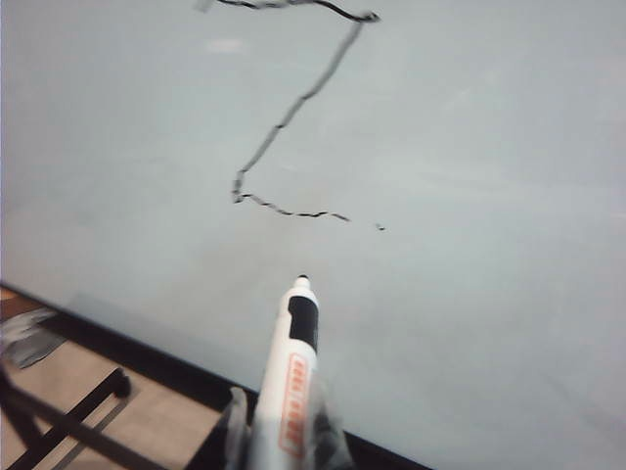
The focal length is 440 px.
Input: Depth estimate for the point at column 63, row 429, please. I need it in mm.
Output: Approximately 874 millimeters.
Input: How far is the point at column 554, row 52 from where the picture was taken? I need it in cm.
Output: It's roughly 22.9 centimeters from the lens.
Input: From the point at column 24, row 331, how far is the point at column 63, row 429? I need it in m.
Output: I'd say 0.687 meters.
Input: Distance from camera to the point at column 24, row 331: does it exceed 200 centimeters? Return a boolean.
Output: false
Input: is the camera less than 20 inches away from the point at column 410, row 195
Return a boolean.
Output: true
